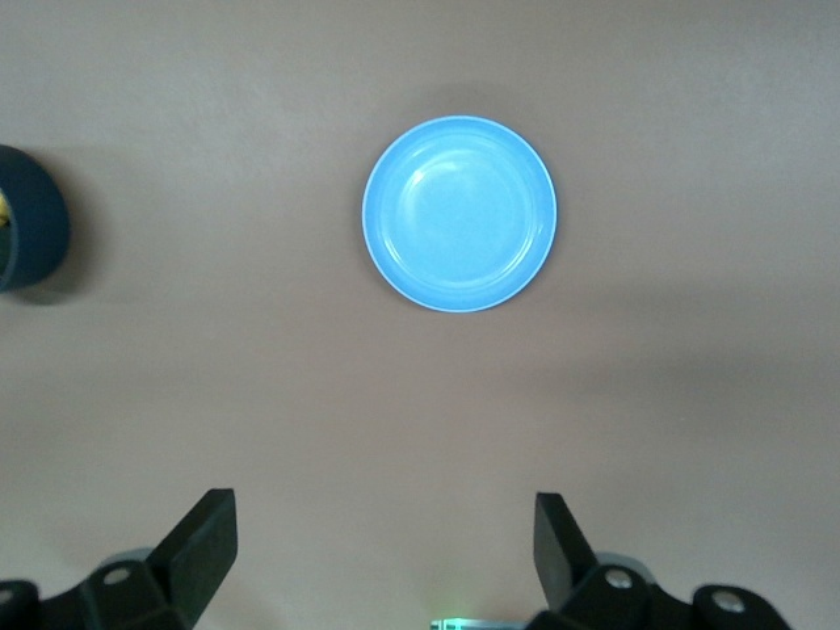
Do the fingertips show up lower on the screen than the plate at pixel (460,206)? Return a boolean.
true
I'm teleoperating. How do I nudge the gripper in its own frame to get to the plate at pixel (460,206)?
5.3 cm right; 13.1 cm up; 38.5 cm forward
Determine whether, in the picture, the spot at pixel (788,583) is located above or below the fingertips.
below
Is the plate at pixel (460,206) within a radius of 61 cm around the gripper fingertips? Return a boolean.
true
